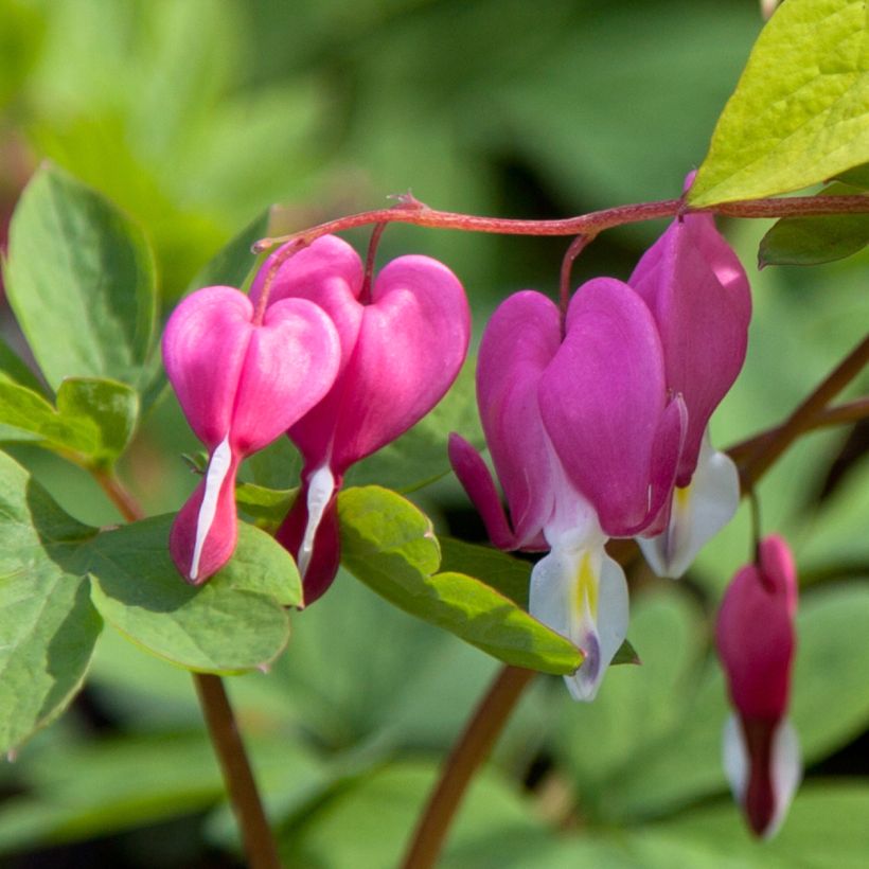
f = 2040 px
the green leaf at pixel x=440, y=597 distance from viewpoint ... 16.3 cm.
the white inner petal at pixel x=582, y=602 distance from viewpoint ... 16.5 cm.
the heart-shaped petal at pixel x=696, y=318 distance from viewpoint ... 16.7 cm.
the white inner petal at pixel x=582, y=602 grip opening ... 0.8 cm.
